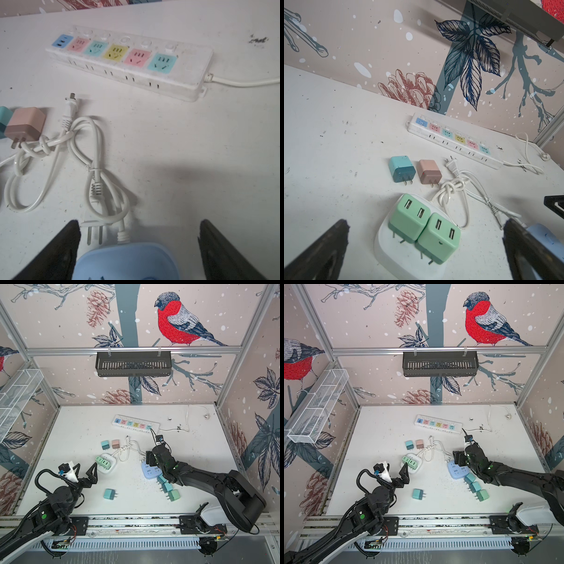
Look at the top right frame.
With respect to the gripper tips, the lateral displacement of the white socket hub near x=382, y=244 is 51 mm left.
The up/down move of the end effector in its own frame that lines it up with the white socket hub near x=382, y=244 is 109 mm down.
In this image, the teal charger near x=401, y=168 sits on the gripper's left.
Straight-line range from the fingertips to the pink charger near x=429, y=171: 232 mm.
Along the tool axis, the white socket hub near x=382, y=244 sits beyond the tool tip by 56 mm.
